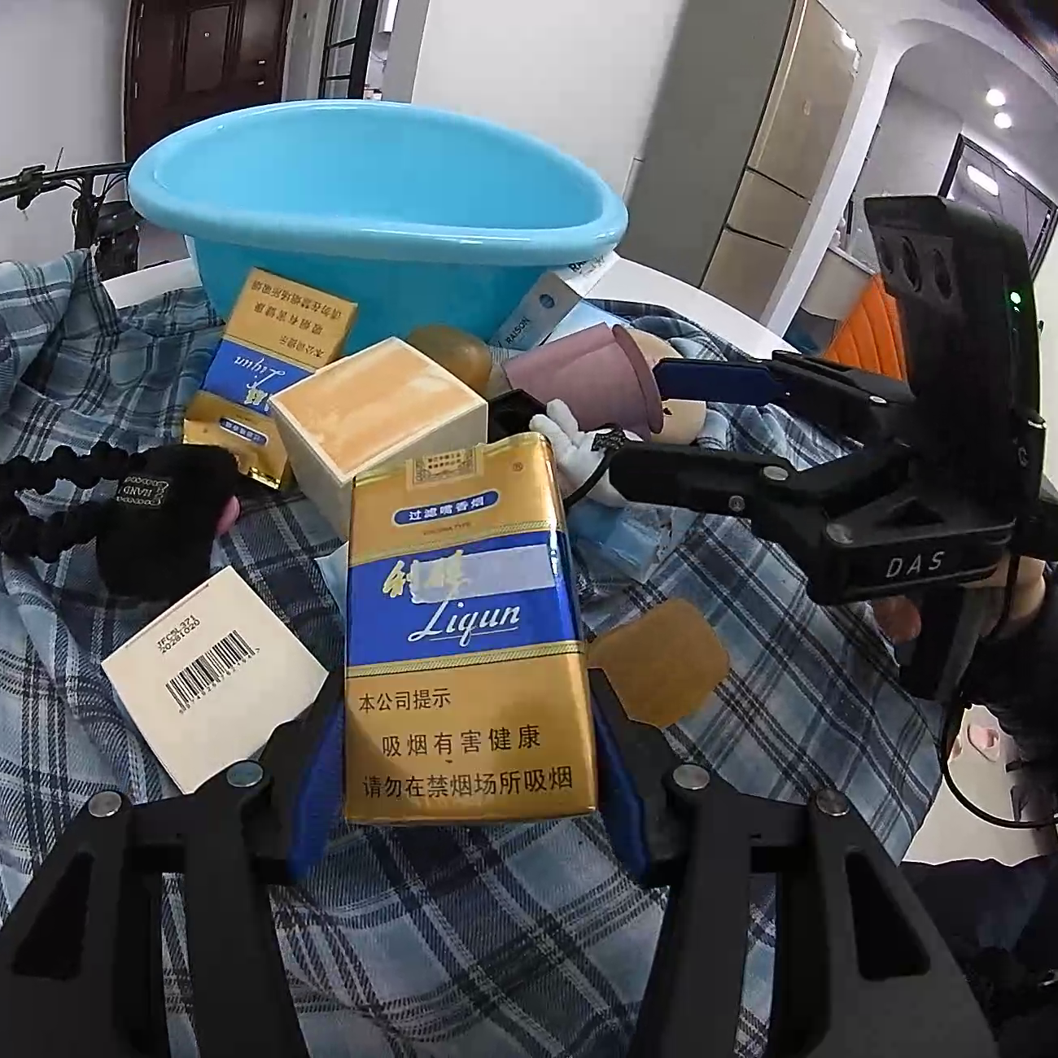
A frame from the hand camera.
Q: In a per-half count of items, which half's total, right or left, does the light blue plastic basin @ column 248, row 185 not add to?
A: Right
Q: To start with the rightmost of the two items in the image, which should the arm pick up, the gold-and-blue cigarette pack @ column 465, row 648 or the white label @ column 207, row 681?
A: The gold-and-blue cigarette pack
Q: Which side of the light blue plastic basin @ column 248, row 185 do I nudge, left or right, so it ends up farther from the middle of the image?
A: Right
